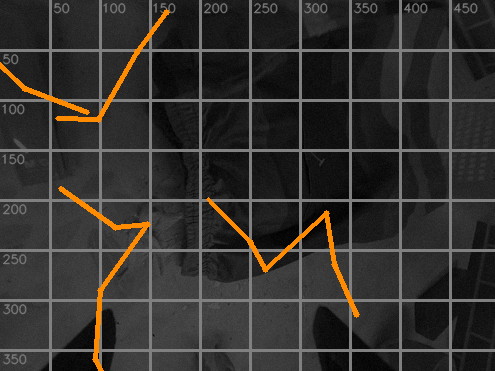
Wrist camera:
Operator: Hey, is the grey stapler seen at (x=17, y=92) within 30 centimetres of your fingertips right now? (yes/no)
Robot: Yes
